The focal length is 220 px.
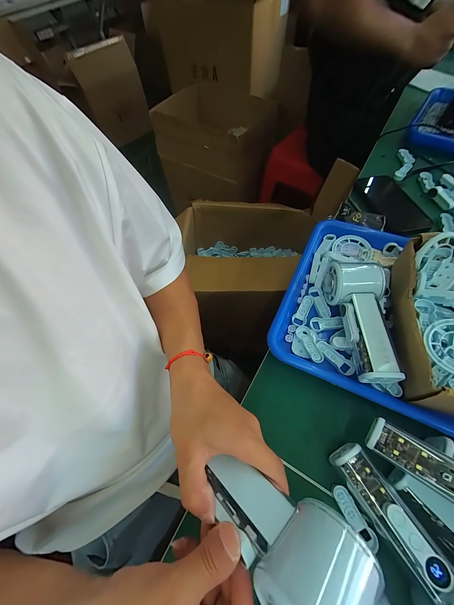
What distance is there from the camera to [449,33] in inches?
17.16

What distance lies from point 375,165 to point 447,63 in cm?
59.0

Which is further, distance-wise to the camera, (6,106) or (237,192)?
(237,192)

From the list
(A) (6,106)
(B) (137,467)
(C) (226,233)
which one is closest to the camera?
(A) (6,106)

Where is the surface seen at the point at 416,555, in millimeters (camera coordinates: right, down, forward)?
(142, 190, 167)

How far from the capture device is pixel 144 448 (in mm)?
240

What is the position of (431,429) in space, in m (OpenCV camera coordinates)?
(0.203, 0.126, 0.221)

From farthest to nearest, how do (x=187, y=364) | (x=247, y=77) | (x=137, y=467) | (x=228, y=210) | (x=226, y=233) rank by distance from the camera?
1. (x=247, y=77)
2. (x=226, y=233)
3. (x=228, y=210)
4. (x=137, y=467)
5. (x=187, y=364)

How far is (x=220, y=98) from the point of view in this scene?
3.552 ft

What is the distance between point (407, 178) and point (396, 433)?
18.17 inches

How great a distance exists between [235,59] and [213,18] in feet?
0.46

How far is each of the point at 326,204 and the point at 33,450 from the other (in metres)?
0.80

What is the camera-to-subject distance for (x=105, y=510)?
0.861ft

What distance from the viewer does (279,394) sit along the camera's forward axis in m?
0.28

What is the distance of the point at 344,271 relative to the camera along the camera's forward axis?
28.6 cm

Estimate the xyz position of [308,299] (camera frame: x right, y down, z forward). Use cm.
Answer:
(11.8, -0.4, 32.2)

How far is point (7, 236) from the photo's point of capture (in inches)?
4.99

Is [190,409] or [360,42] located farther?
[360,42]

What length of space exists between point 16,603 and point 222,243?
846mm

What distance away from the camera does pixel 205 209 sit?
738 millimetres

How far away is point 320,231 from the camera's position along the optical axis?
0.37 m

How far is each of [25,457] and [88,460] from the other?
2.02 inches

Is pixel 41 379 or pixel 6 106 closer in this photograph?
pixel 6 106
